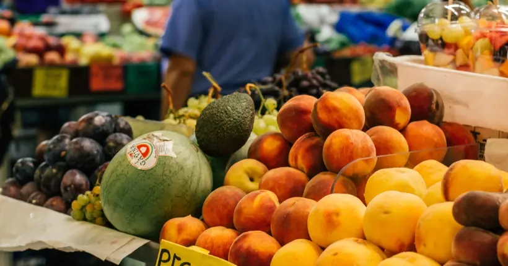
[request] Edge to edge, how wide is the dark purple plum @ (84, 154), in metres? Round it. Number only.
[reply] 0.05
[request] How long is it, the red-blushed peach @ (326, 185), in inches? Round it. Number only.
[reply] 3
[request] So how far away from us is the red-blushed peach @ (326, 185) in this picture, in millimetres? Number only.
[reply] 1361
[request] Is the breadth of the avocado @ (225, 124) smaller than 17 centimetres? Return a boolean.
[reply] True
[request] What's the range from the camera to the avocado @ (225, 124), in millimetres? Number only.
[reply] 1535
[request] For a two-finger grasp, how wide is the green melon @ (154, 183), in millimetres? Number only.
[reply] 169
